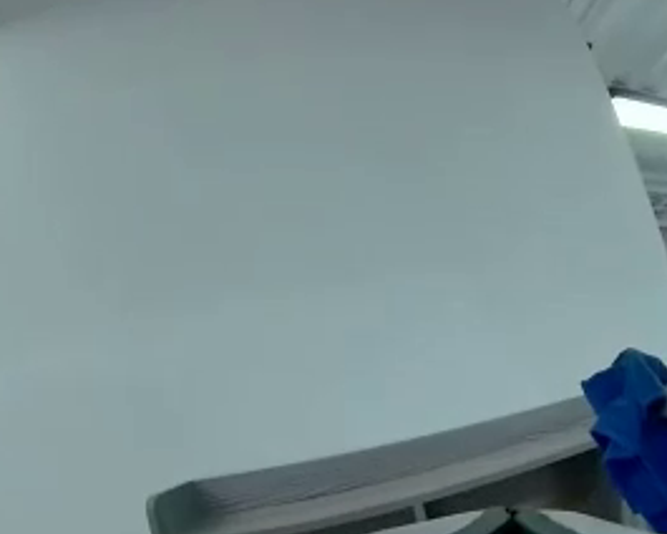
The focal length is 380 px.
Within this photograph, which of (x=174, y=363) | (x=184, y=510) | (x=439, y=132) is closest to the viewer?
(x=184, y=510)

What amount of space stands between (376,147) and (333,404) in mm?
459

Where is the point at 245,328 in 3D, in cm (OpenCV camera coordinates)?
(-13.7, 9.2, 62.0)

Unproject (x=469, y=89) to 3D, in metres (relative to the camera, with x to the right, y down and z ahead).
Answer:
(0.264, -0.394, 0.769)

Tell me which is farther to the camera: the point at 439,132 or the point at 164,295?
the point at 439,132

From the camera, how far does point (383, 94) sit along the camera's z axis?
0.766 metres

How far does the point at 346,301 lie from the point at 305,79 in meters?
0.468

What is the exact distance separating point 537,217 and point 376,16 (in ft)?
2.013

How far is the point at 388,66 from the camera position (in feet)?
2.608

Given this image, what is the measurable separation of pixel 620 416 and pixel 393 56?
835 millimetres

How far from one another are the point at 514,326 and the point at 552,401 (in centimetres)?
15.0

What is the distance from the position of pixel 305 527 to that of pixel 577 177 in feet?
2.599

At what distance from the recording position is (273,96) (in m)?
0.775

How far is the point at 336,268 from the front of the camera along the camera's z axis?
641mm

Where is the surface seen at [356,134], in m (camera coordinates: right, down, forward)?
(0.033, -0.247, 0.732)

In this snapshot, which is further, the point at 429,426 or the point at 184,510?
the point at 429,426

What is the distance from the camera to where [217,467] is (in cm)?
55.4

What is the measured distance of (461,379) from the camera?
56.3 cm

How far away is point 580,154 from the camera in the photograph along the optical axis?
2.318ft

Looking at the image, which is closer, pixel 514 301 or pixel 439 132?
pixel 514 301

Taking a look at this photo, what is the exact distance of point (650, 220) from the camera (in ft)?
2.116

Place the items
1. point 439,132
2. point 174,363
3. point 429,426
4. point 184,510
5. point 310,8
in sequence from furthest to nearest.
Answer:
1. point 310,8
2. point 439,132
3. point 174,363
4. point 429,426
5. point 184,510

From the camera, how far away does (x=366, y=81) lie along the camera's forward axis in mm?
780
